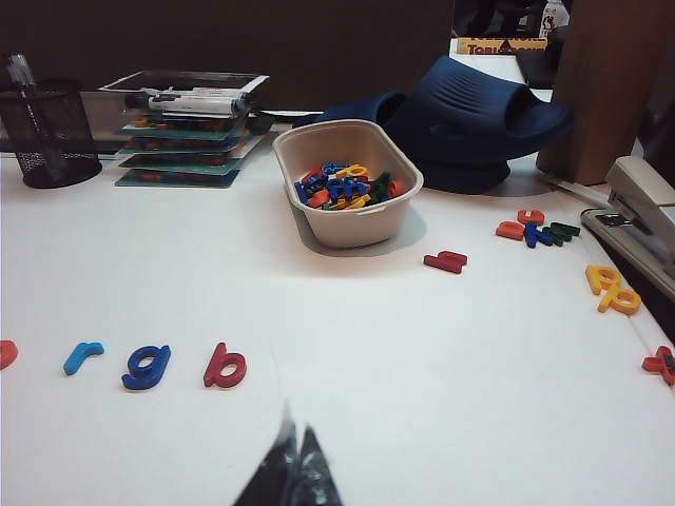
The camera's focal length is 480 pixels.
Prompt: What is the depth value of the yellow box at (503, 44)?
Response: 113.5 cm.

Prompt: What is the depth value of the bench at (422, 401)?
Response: 28.0 cm.

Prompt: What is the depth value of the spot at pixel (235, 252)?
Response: 42.1 cm.

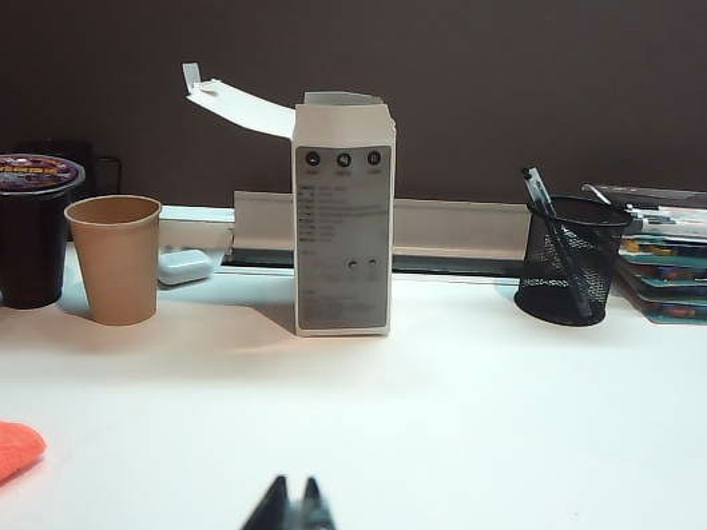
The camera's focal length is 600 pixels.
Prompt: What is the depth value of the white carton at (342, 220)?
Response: 46.8 cm.

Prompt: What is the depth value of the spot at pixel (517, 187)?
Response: 73.3 cm.

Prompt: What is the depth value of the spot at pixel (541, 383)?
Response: 46.0 cm.

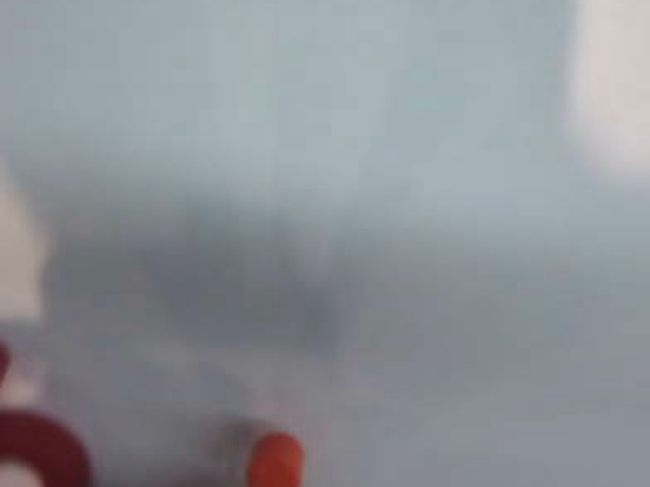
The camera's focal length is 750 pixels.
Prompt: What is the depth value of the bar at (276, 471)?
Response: 10.0 cm.

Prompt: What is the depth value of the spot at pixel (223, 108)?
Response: 9.5 cm.

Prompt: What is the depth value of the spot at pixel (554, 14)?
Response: 8.9 cm.

